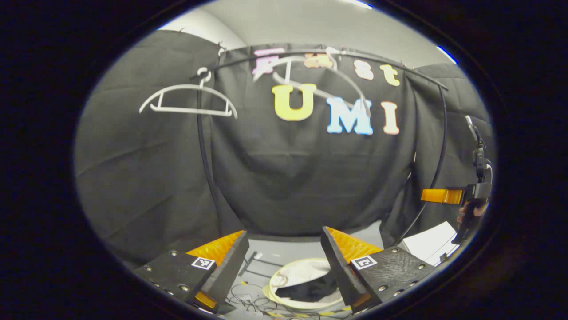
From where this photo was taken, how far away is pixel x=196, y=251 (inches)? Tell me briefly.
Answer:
Pixel x=196, y=251 lies at roughly 2.9 inches from the camera.
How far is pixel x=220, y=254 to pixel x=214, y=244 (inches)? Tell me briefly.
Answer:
Measured point to point, pixel x=220, y=254 and pixel x=214, y=244 are 0.7 inches apart.
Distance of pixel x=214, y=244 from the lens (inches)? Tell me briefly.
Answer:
The estimated depth of pixel x=214, y=244 from the camera is 3.7 inches.
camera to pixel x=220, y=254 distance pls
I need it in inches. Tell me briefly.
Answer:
Pixel x=220, y=254 sits 3.2 inches from the camera.
